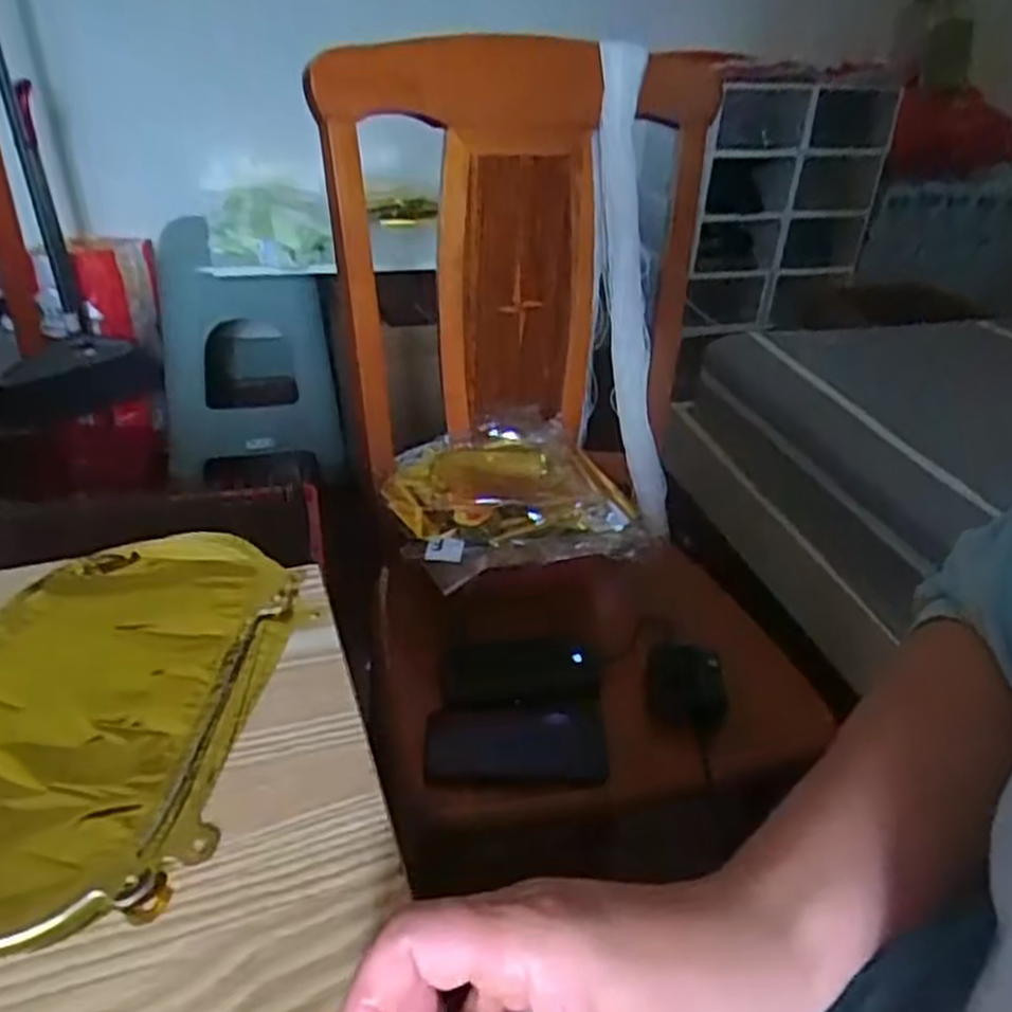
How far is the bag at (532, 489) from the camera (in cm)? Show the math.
Endpoints: (402, 551), (605, 473)
Real size: about 24.3 cm
Size in pixels = sqrt((605 - 402)^2 + (551 - 473)^2) = 217 px
Focal length: about 840 px
Distance from the camera = focal length * real size / size in pixels = 840 * 24.3 / 217 = 94.1 cm
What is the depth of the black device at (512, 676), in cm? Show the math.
Endpoints: (442, 677), (600, 667)
Real size: about 15.9 cm
Size in pixels = sqrt((600 - 442)^2 + (677 - 667)^2) = 158 px
Distance from the camera = focal length * real size / size in pixels = 840 * 15.9 / 158 = 84.5 cm
